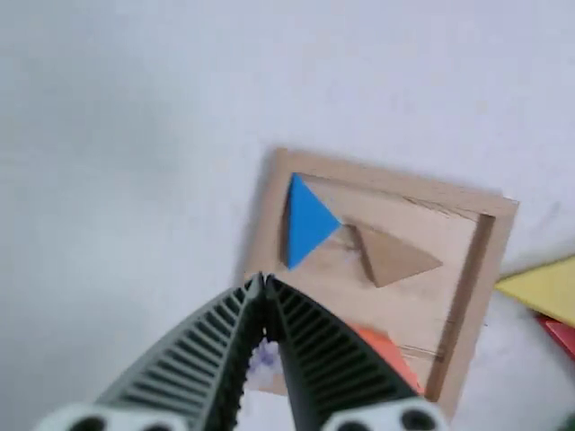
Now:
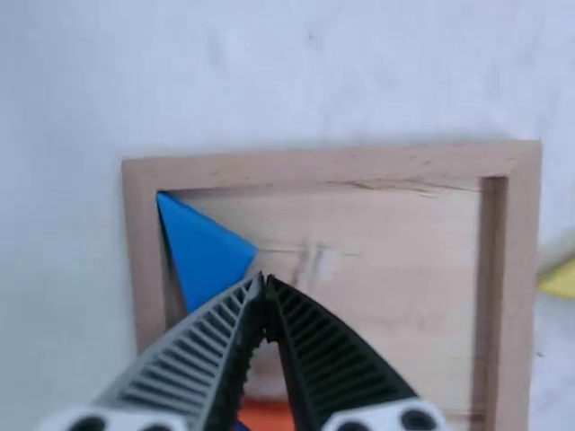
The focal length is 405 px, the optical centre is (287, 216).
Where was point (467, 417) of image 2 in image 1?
[433, 357]
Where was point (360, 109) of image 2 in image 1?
[422, 156]
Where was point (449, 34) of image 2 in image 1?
[483, 128]
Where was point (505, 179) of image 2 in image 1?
[494, 218]
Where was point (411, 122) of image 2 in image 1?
[448, 172]
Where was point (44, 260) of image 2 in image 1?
[201, 195]
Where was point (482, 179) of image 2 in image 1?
[479, 214]
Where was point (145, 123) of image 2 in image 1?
[292, 128]
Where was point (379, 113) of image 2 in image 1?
[432, 161]
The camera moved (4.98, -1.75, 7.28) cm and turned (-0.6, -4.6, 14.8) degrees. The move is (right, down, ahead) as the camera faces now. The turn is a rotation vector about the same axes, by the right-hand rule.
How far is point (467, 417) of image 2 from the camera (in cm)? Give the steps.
Same point in image 1: (433, 357)
Lens distortion: small
With the camera's turn undone = (433, 357) rotated by (0.6, 4.6, -14.8) degrees = (502, 310)
Disparity in y = 310 - 417 = -107 px
Pixels from centre = 310 - 216 = 94 px
Depth = (focal length * move down - pixels from centre * move ahead) / disparity = (405 * (-1.75) - 94 * 7.28) / (-107) = (-708.75 - 684.32) / (-107) = -1393.07 / (-107) = 13.0 cm
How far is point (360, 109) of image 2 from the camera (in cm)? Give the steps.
Same point in image 1: (422, 156)
Lens distortion: small
With the camera's turn undone = (422, 156) rotated by (0.6, 4.6, -14.8) degrees = (438, 112)
Disparity in x = 438 - 360 = 78 px
Pixels from centre = 438 - 287 = 151 px
Depth = (focal length * move right - pixels from centre * move ahead) / disparity = (405 * 4.98 - 151 * 7.28) / 78 = (2016.9 - 1099.28) / 78 = 917.62 / 78 = 11.8 cm
